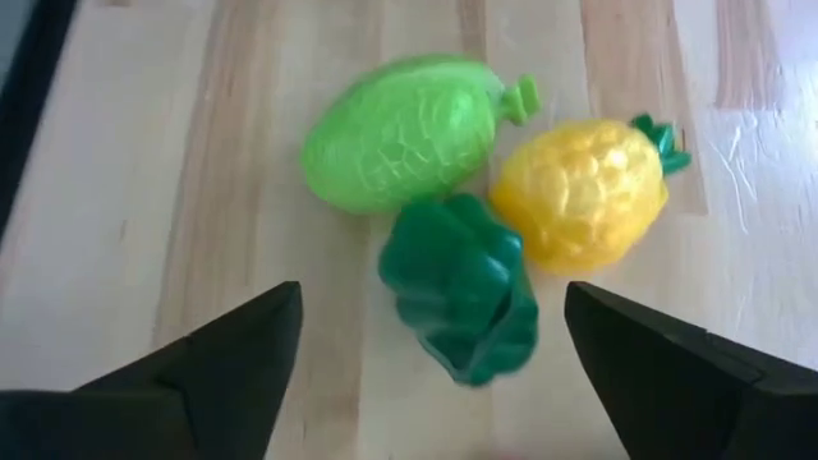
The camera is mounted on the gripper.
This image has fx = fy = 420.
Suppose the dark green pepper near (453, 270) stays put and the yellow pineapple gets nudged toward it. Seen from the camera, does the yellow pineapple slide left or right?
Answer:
left
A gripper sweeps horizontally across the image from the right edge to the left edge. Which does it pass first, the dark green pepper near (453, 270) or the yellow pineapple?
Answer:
the yellow pineapple
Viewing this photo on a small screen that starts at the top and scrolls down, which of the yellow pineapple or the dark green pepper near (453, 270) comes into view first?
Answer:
the yellow pineapple
